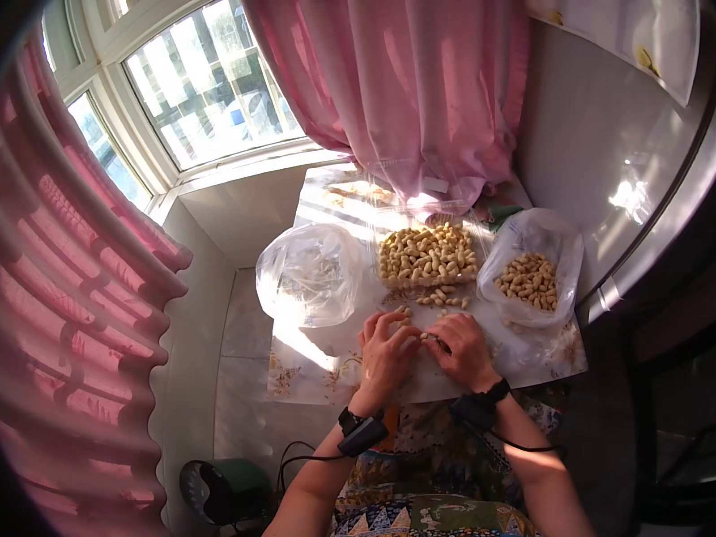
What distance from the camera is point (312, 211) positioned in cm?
66.3

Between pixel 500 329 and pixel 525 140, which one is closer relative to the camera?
pixel 500 329

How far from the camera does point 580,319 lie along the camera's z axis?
0.401m

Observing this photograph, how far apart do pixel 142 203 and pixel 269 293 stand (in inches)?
33.35

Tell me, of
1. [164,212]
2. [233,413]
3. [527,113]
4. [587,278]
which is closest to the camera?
[587,278]

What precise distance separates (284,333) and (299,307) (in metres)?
0.061

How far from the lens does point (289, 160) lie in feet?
2.724

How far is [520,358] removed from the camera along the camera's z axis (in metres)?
0.398

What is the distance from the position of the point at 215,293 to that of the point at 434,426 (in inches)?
40.44

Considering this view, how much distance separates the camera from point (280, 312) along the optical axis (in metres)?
0.527

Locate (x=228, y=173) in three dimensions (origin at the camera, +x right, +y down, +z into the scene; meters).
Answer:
(-0.468, -0.335, 0.863)

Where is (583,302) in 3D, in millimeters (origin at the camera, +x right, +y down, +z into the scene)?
(434, 69, 395)

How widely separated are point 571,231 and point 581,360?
9.94 inches

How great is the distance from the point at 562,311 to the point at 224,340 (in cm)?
123.3

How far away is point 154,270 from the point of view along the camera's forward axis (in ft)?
2.223

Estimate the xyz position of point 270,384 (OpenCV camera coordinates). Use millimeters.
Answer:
(-164, 213, 453)

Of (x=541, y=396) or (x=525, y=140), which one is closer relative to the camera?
(x=541, y=396)

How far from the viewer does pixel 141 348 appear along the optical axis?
0.588 meters

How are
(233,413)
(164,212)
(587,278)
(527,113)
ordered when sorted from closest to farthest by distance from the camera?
(587,278) → (527,113) → (164,212) → (233,413)

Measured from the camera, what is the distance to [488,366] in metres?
0.369

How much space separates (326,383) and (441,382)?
19.2 cm

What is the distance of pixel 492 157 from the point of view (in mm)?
610
